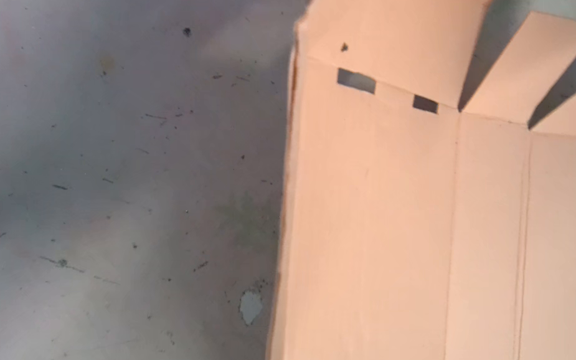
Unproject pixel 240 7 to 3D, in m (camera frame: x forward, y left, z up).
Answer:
(0.170, 0.020, 0.066)

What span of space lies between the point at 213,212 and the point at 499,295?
5.40 inches

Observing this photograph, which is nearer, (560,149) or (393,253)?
(393,253)

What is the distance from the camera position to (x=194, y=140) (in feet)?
0.552

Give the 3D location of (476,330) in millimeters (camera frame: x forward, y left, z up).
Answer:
(198, -85, -64)

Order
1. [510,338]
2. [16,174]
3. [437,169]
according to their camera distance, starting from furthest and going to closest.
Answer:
[510,338] > [437,169] > [16,174]

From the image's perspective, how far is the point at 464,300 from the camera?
19.6 cm

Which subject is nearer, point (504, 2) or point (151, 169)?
point (151, 169)

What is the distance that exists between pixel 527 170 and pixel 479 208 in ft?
0.102

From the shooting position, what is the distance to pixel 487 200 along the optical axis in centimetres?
19.6

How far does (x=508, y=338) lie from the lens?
8.00 inches

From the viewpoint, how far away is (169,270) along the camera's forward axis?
0.168 meters

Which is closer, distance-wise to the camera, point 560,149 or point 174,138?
point 174,138

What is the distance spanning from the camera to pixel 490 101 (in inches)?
7.49

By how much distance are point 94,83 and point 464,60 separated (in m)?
0.156

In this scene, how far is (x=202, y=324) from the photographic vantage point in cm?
17.2

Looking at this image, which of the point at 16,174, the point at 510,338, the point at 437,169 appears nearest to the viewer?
the point at 16,174

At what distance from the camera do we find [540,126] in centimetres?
20.0

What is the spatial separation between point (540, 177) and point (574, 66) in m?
0.054

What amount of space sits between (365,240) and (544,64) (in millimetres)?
108

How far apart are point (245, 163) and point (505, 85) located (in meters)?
0.118

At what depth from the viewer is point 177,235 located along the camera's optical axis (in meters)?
0.168

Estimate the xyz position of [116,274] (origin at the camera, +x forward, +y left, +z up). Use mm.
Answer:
(164, 68, -34)
